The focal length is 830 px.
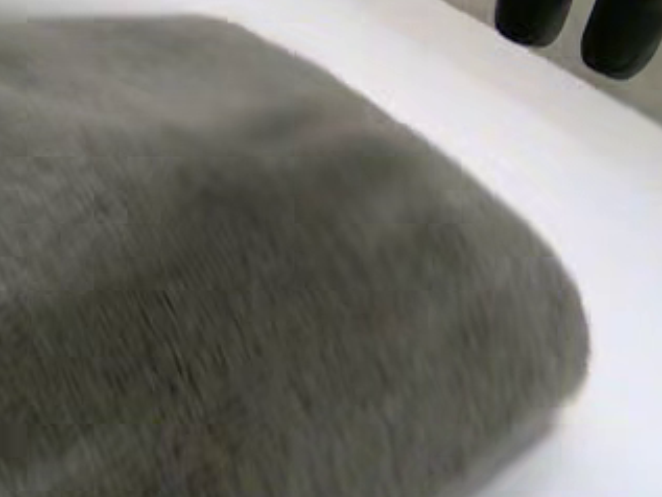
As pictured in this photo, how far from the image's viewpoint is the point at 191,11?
0.480 metres

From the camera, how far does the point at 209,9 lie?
0.493m

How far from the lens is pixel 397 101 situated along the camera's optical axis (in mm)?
483

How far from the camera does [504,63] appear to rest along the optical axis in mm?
652

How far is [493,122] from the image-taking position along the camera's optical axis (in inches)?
20.34

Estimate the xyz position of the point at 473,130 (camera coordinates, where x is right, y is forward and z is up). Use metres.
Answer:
(0.083, 0.491, 0.069)

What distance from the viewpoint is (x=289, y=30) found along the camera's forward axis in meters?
0.517

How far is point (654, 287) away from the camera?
1.317 feet

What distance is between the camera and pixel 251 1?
54.0 centimetres

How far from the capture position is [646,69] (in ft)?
2.215

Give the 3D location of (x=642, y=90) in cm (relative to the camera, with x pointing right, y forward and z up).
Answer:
(25.2, 68.2, 12.8)
